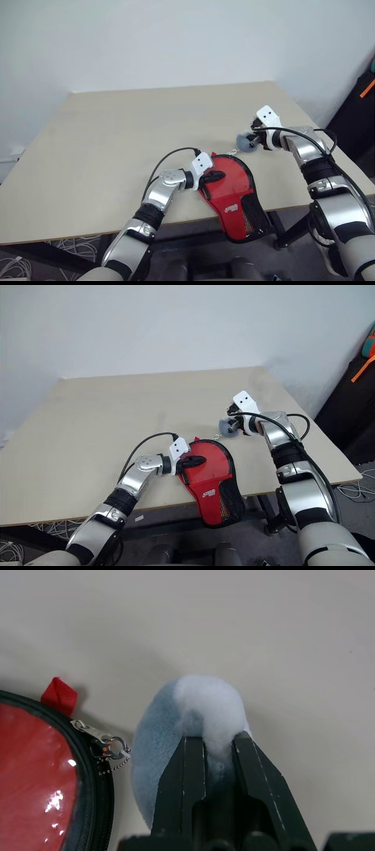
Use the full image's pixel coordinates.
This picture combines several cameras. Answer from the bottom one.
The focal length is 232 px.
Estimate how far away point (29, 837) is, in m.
0.147
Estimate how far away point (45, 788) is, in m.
0.157
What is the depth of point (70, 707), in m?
0.182
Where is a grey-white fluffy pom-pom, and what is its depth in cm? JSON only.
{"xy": [194, 717], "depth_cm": 8.7}
